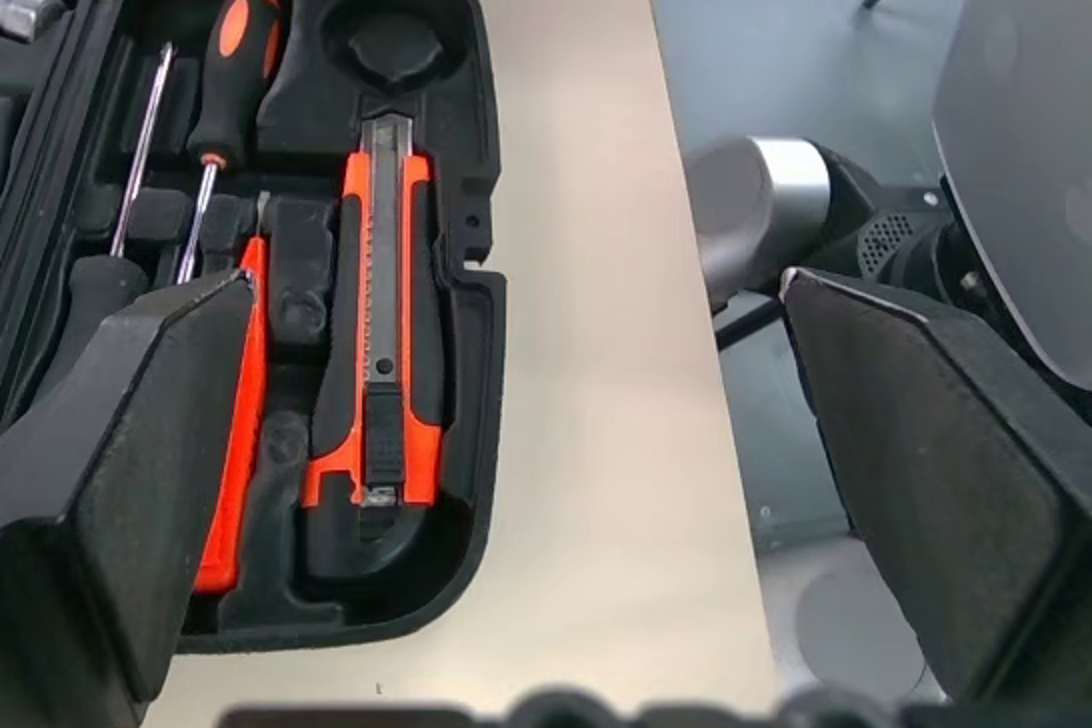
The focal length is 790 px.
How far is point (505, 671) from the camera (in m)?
0.213
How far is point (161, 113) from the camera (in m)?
0.279
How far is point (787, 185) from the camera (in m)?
0.404
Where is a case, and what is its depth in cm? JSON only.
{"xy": [385, 35], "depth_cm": 30.6}
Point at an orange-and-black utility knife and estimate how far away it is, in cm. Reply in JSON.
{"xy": [371, 485], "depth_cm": 21.9}
